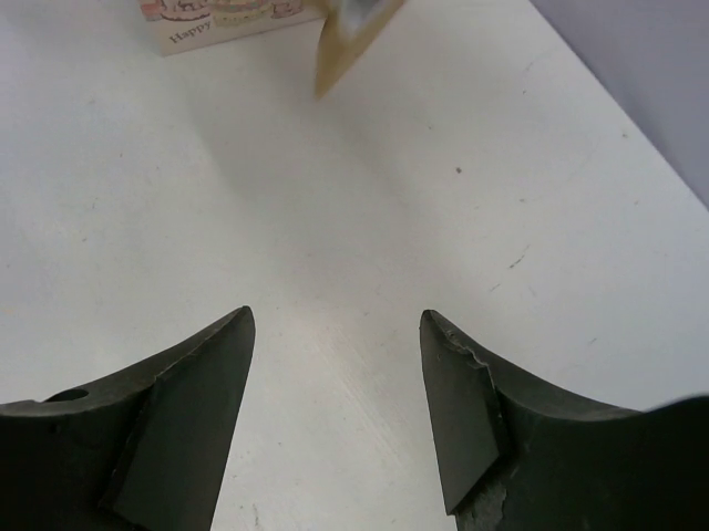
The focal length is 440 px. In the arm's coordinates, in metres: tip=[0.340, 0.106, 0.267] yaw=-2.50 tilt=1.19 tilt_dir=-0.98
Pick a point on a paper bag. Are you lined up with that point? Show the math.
Paper bag: at (222, 22)
Where the gripper would land, going straight down: (311, 372)
Offset right in the picture ≈ -0.107 m
Offset up in the picture ≈ 0.347 m
Picture right, in the arm's axes = (cos(yaw), sin(yaw)) = (cos(-2.50), sin(-2.50)) = (-0.801, -0.598)
Picture up, in the arm's axes = (-sin(yaw), cos(yaw)) = (0.598, -0.801)
Move = offset right × picture right + offset up × picture up = -0.107 × (-0.801, -0.598) + 0.347 × (0.598, -0.801) = (0.293, -0.214) m
Target = tip + move = (0.340, 0.106) + (0.293, -0.214) = (0.633, -0.108) m
Length of the move = √(0.293² + (-0.214)²) = 0.363 m
Lined up (within 0.02 m)? 0.363 ≥ 0.02, so no
